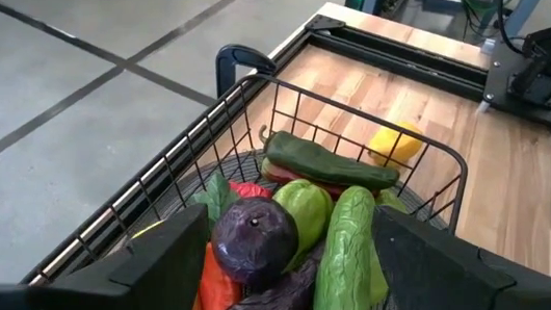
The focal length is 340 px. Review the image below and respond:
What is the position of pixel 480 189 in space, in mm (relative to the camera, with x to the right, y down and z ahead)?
(257, 44, 425)

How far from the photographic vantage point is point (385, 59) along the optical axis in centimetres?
58.5

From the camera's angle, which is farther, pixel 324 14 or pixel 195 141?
pixel 324 14

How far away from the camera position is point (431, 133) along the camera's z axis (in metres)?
0.49

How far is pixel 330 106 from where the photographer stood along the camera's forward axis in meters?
0.51

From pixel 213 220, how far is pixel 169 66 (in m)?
1.89

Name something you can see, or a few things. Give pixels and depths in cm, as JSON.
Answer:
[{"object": "green cucumber", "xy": [344, 258], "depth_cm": 23.6}, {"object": "green pepper", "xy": [324, 159], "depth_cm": 32.1}, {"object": "purple eggplant", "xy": [255, 235], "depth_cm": 24.2}]

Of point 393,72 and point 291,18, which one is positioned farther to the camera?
point 291,18

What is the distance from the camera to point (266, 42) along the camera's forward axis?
2257 millimetres

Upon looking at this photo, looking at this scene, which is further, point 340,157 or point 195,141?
point 195,141

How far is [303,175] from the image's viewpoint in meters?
0.33

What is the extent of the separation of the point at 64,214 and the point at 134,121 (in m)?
0.57

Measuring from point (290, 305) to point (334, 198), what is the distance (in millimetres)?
122

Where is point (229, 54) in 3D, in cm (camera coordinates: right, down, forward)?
(-7.3, -15.7, 52.8)

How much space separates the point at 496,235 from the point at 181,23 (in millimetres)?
2410

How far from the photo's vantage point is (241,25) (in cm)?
239.7

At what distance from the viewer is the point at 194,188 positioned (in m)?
0.39

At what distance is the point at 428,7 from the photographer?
2366mm
